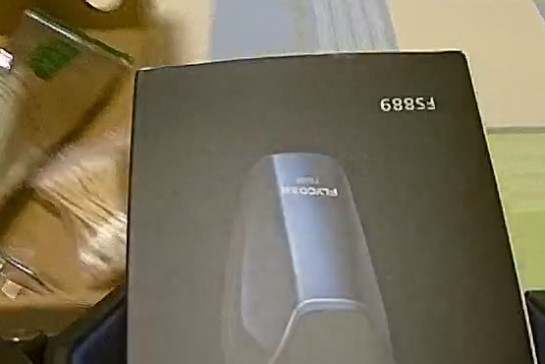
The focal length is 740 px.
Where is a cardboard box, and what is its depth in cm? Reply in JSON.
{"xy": [328, 331], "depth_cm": 12.8}
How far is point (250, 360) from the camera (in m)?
0.126
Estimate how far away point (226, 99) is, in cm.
15.6
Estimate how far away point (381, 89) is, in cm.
15.8
